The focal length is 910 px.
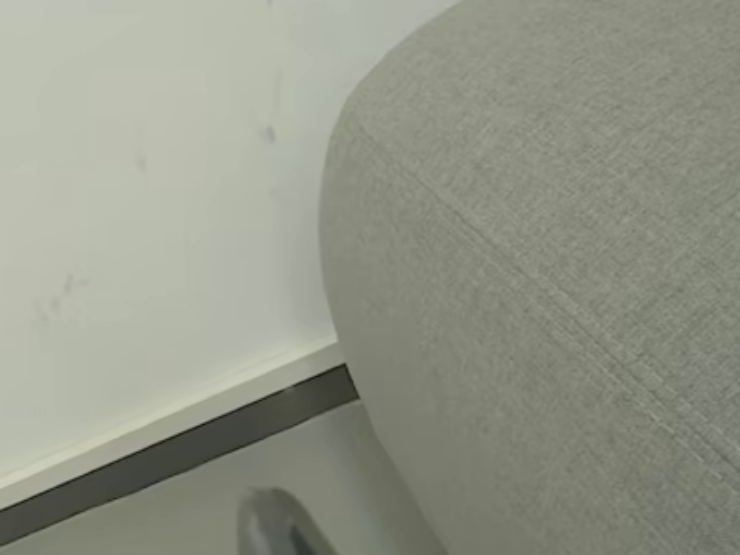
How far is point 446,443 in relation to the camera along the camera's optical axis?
16.43 inches

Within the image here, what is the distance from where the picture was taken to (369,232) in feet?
1.577

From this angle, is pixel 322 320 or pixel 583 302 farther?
pixel 322 320

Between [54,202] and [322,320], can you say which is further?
[322,320]

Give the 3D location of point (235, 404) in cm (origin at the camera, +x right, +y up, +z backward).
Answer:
(-10.8, -10.2, -76.8)

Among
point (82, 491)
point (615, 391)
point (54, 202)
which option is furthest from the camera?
point (82, 491)

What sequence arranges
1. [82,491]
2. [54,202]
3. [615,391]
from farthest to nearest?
[82,491] > [54,202] > [615,391]

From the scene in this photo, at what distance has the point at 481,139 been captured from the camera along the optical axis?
1.390 ft

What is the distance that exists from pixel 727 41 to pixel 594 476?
165 millimetres

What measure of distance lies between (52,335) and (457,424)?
413 millimetres

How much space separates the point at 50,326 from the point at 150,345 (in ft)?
0.276

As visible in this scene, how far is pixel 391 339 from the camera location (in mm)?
465

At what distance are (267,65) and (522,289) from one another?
0.366m

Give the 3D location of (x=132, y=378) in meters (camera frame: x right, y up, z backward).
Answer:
(-0.192, -0.077, -0.743)

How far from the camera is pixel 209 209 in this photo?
70.3cm

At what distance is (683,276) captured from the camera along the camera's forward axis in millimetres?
318

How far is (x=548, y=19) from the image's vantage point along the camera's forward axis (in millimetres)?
462

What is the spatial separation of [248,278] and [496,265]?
1.254 ft

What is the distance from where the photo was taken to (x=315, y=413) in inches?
31.90

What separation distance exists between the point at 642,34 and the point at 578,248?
0.107 metres

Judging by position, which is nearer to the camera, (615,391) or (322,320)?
(615,391)

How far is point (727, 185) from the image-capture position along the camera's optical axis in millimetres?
332

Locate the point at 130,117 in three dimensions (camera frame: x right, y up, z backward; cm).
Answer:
(-16.5, 11.5, -65.3)
